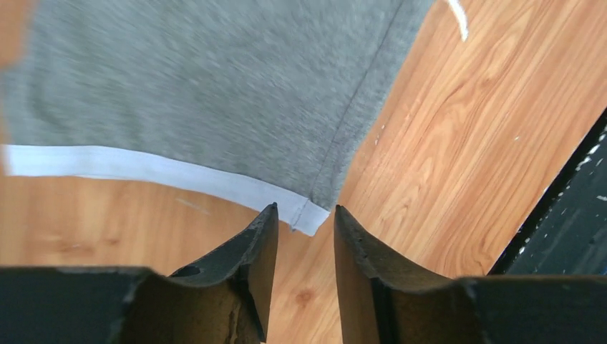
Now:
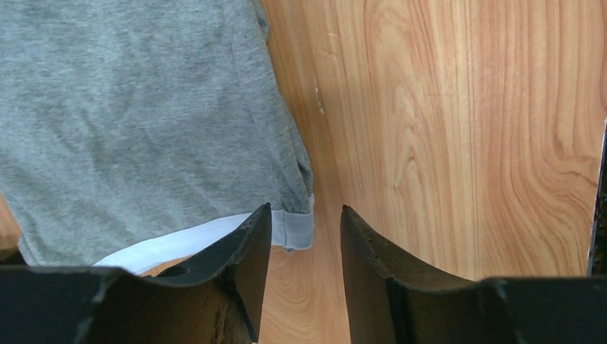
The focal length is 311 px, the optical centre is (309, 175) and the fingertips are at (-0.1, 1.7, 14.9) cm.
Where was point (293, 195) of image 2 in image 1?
[326, 193]
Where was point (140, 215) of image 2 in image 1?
[179, 133]
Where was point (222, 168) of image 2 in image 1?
[281, 141]
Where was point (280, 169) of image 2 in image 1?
[333, 170]
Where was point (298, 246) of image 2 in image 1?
[304, 230]
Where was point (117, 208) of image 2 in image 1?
[154, 113]
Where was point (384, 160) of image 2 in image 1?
[389, 198]
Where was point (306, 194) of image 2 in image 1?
[337, 197]
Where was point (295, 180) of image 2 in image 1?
[338, 185]
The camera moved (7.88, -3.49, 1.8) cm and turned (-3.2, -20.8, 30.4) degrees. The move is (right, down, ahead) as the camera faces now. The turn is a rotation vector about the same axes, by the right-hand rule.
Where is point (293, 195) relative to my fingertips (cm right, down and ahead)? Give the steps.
Match in image 1: (326, 193)
Lens distortion: small
With the camera's turn undone = (326, 193) rotated by (3.2, 20.8, -30.4) degrees = (444, 134)
Parallax in x = 444 - 293 = 151 px
Pixels from centre = 444 - 309 = 135 px
Depth = (focal length * move right - pixels from centre * move ahead) / parallax = (311 * 7.88 - 135 * 1.8) / 151 = (2450.68 - 243) / 151 = 2207.68 / 151 = 14.6 cm
Right of the camera = (x - centre x) * depth / focal length = (293 - 309) * 14.6 / 311 = -0.8 cm
Down from the camera = (y - centre y) * depth / focal length = (195 - 175) * 14.6 / 311 = 0.9 cm
Offset = (right, down, depth) - fingertips = (-0.8, 0.9, 14.6) - (-0.1, 1.7, 14.9) = (-0.7, -0.8, -0.3) cm
Would the fingertips close on that exact spot? yes
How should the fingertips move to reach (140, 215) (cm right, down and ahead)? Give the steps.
Match in image 1: (179, 133)
Lens distortion: small
With the camera's turn undone = (179, 133) rotated by (3.2, 20.8, -30.4) degrees = (287, 158)
Parallax in x = 287 - 140 = 147 px
Pixels from centre = 287 - 309 = -22 px
Depth = (focal length * move right - pixels from centre * move ahead) / parallax = (311 * 7.88 - (-22) * 1.8) / 147 = (2450.68 - (-39.6)) / 147 = 2490.28 / 147 = 16.9 cm
Right of the camera = (x - centre x) * depth / focal length = (140 - 309) * 16.9 / 311 = -9.2 cm
Down from the camera = (y - centre y) * depth / focal length = (215 - 175) * 16.9 / 311 = 2.2 cm
Offset = (right, down, depth) - fingertips = (-9.2, 2.2, 16.9) - (-0.1, 1.7, 14.9) = (-9.1, 0.5, 2.0) cm
Would the fingertips close on that exact spot? no
